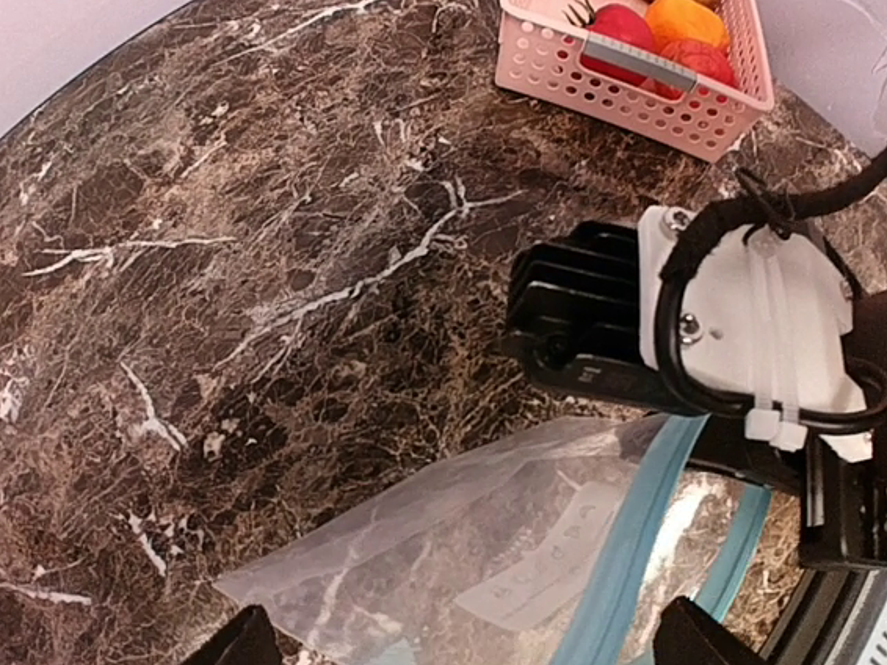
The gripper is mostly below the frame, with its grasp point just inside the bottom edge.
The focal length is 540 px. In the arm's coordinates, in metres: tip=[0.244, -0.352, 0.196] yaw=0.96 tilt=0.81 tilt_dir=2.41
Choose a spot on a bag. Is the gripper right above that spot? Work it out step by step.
Bag: at (472, 582)
Spot straight below the gripper: (424, 585)
Error right in the picture ≈ 0.025 m
Error up in the picture ≈ 0.001 m
Picture right, in the arm's axes = (cos(yaw), sin(yaw)) = (cos(0.96), sin(0.96)) = (0.574, 0.819)
Picture up, in the arm's axes = (-sin(yaw), cos(yaw)) = (-0.819, 0.574)
Move = error right · picture right + error up · picture up = 0.025 · (0.574, 0.819) + 0.001 · (-0.819, 0.574) = (0.014, 0.021) m
New position = tip + move = (0.244, -0.352) + (0.014, 0.021) = (0.258, -0.331) m
Distance to move = √(0.014² + 0.021²) = 0.025 m
Lined up (within 0.02 m)? 0.025 ≥ 0.02, so no
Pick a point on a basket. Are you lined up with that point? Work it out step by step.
Basket: at (541, 49)
Spot straight below the gripper: (424, 585)
Error right in the picture ≈ 0.074 m
Error up in the picture ≈ 0.340 m
Picture right, in the arm's axes = (cos(yaw), sin(yaw)) = (cos(0.96), sin(0.96)) = (0.574, 0.819)
Picture up, in the arm's axes = (-sin(yaw), cos(yaw)) = (-0.819, 0.574)
Move = error right · picture right + error up · picture up = 0.074 · (0.574, 0.819) + 0.340 · (-0.819, 0.574) = (-0.236, 0.256) m
New position = tip + move = (0.244, -0.352) + (-0.236, 0.256) = (0.008, -0.096) m
Distance to move = √((-0.236)² + 0.256²) = 0.348 m
Lined up (within 0.02 m)? 0.348 ≥ 0.02, so no
